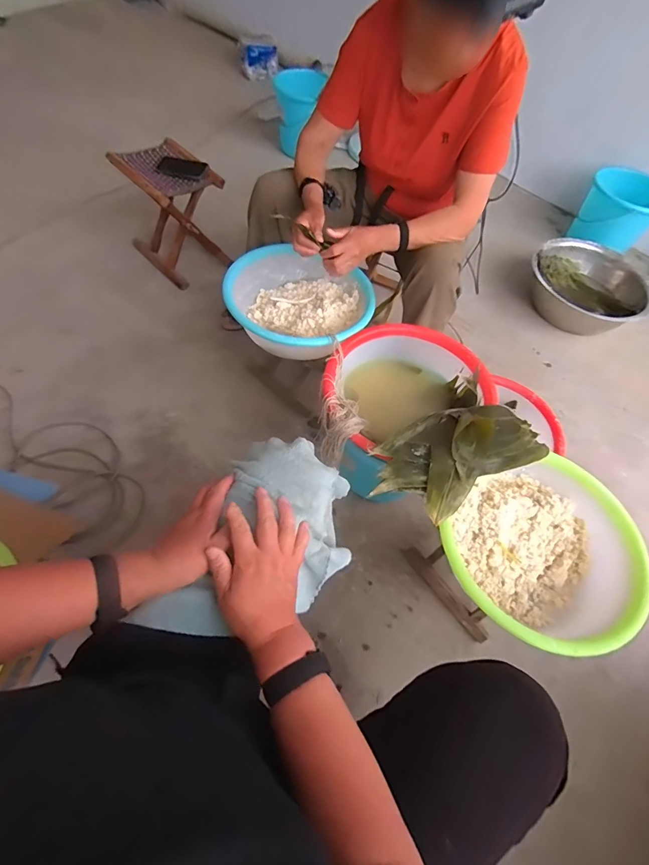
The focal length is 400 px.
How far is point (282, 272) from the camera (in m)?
1.003
